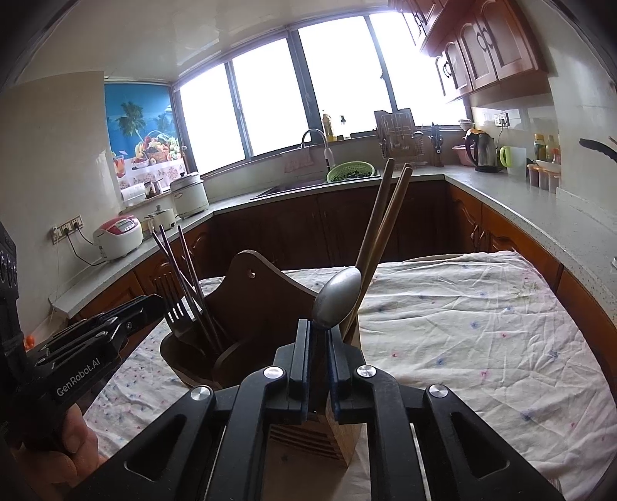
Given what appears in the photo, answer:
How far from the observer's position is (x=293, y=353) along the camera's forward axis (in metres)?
0.09

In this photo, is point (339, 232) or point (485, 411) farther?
point (339, 232)

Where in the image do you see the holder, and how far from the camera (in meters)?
(246, 308), 0.177 meters

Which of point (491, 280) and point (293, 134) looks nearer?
point (491, 280)

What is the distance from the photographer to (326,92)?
5.184 feet

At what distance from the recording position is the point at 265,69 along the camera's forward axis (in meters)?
1.56

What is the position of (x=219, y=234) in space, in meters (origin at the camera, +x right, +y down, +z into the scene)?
(-0.643, -0.207, 1.524)

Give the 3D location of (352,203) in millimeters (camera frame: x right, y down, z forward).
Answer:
(209, -328, 1236)

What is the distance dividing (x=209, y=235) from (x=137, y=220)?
0.49 meters

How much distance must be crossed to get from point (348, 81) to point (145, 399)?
7.113 feet

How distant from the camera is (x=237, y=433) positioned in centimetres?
5.0

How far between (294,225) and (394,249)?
0.60 m

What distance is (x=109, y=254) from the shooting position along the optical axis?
3.086ft

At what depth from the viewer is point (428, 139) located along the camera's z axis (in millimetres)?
1268

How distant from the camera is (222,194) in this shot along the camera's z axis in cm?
204.3

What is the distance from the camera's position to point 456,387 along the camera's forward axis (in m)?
0.20

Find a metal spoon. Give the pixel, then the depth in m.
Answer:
[337, 297], 0.106 m

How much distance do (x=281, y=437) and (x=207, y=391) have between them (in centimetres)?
13.3
